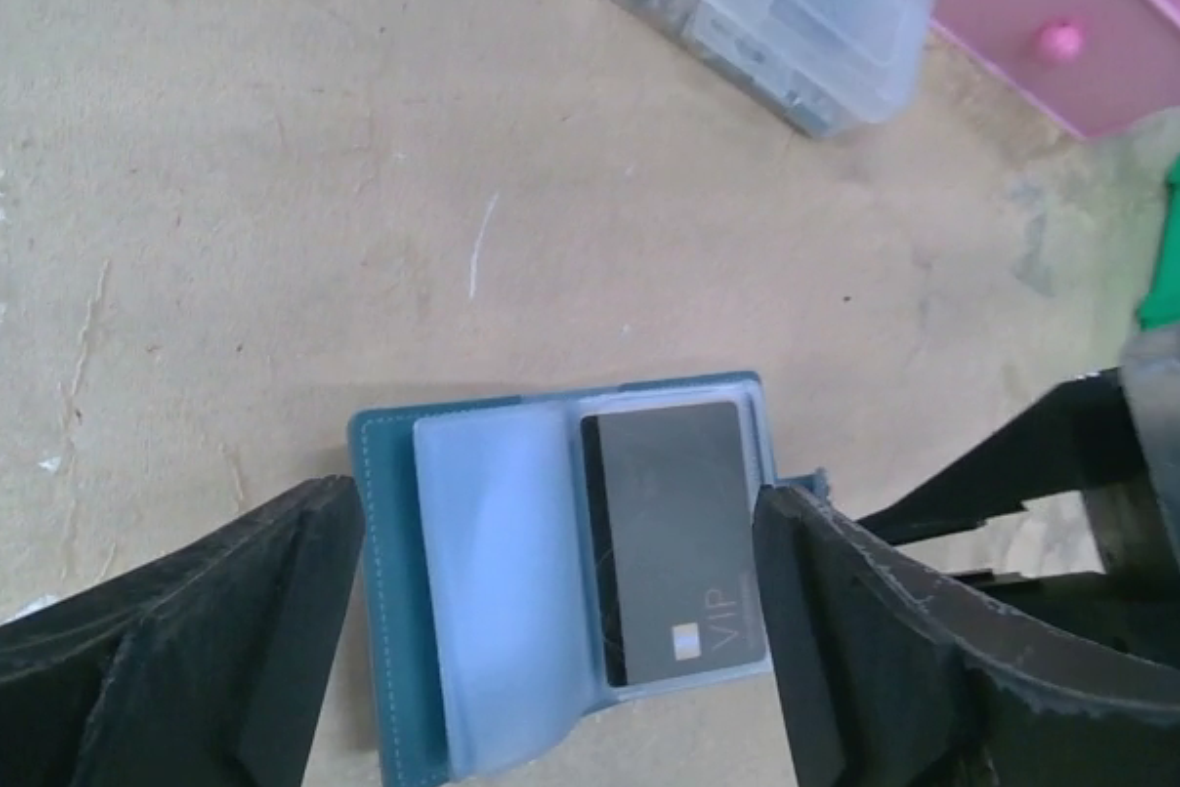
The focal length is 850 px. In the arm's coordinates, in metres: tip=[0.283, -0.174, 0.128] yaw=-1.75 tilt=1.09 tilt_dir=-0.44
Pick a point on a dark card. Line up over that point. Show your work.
Dark card: pixel (669, 493)
Where the gripper would land: (408, 506)
Offset right in the image ~ 0.086 m
Offset up in the image ~ 0.006 m
Image right, in the arm's axes = (cos(yaw), sin(yaw)) = (cos(-1.75), sin(-1.75)) = (-0.178, -0.984)
Image up, in the arm's axes = (-sin(yaw), cos(yaw)) = (0.984, -0.178)
Move = offset right * image right + offset up * image up = 0.086 * (-0.178, -0.984) + 0.006 * (0.984, -0.178) = (-0.009, -0.086) m
Goal = tip + move = (0.283, -0.174) + (-0.009, -0.086) = (0.274, -0.260) m
Distance to move = sqrt((-0.009)**2 + (-0.086)**2) = 0.086 m
Lined up already (within 0.02 m)? 0.086 >= 0.02, so no
